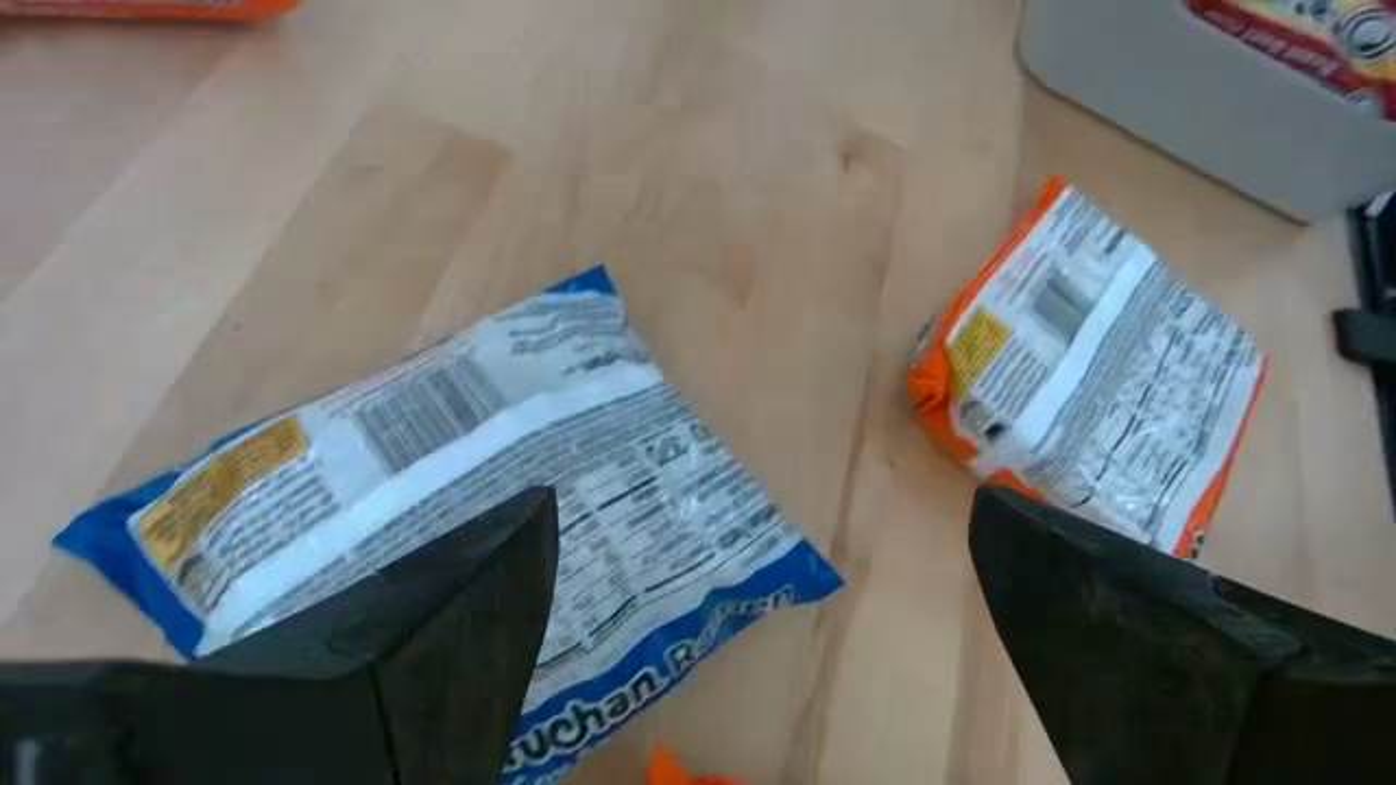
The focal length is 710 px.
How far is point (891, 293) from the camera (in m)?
0.26
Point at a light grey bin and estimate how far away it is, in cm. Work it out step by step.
Location: (1126, 55)
Edges: (1176, 156), (1239, 41)
Size in pixels = sqrt((1239 - 1176)^2 + (156 - 41)^2) = 131 px
Real size ≈ 5.4 cm
Distance from the camera = focal length * real size / size in pixels = 710 * 5.4 / 131 = 29.3 cm
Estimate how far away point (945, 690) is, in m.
0.21
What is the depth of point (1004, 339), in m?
0.22
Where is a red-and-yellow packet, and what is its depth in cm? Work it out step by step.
Location: (1082, 380)
Edges: (967, 288), (1223, 488)
Size in pixels = sqrt((1223 - 967)^2 + (488 - 288)^2) = 325 px
Real size ≈ 10.4 cm
Distance from the camera = focal length * real size / size in pixels = 710 * 10.4 / 325 = 22.7 cm
